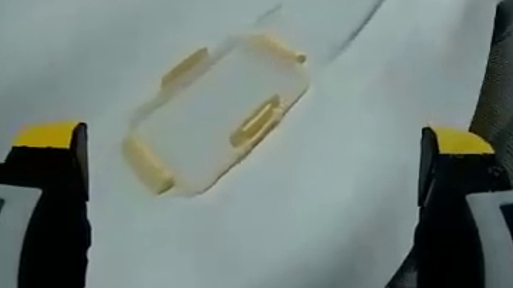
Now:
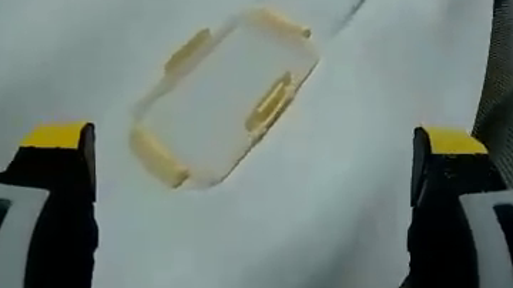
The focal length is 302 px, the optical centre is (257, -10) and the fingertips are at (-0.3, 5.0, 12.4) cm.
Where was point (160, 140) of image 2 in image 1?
[152, 149]
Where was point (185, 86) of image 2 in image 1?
[181, 100]
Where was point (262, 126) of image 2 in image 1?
[248, 143]
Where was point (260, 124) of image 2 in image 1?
[245, 142]
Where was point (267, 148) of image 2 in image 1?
[252, 165]
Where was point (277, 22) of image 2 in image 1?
[273, 47]
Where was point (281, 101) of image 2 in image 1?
[268, 122]
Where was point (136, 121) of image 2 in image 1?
[130, 129]
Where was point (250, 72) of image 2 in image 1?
[242, 92]
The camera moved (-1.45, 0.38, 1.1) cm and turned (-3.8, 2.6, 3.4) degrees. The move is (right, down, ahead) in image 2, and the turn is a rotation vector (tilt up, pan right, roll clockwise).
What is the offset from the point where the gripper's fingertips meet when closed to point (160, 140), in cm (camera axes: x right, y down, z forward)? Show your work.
Same point in image 1: (152, 149)
Lens distortion: too large to triangulate
Estimated depth ≈ 23.3 cm
Right of the camera ≈ -8.5 cm
Down from the camera ≈ 13.3 cm
Offset = (right, down, depth) - fingertips = (-8.5, 13.3, 23.3) - (-0.3, 5.0, 12.4) = (-8.2, 8.3, 10.9) cm
Between the fingers? no
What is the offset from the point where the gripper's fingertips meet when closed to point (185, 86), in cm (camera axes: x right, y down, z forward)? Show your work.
Same point in image 1: (181, 100)
Lens distortion: too large to triangulate
Estimated depth ≈ 27.7 cm
Right of the camera ≈ -6.9 cm
Down from the camera ≈ 9.3 cm
Offset = (right, down, depth) - fingertips = (-6.9, 9.3, 27.7) - (-0.3, 5.0, 12.4) = (-6.6, 4.3, 15.3) cm
Between the fingers? no
